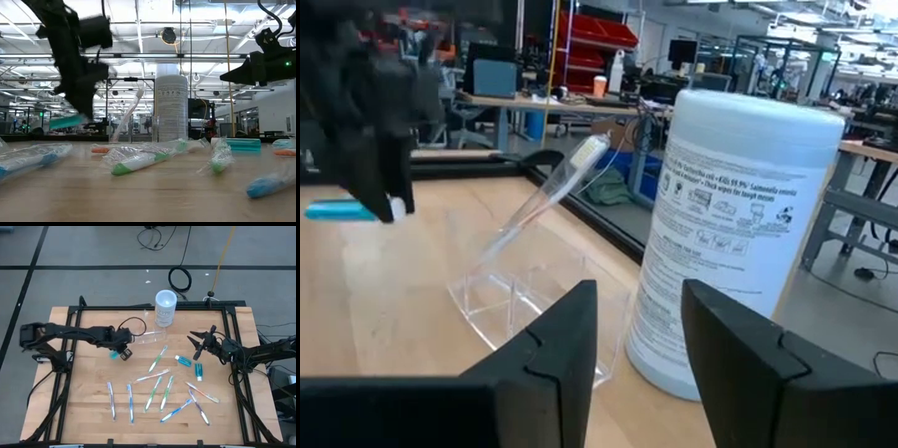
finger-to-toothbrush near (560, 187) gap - 25.9 centimetres.
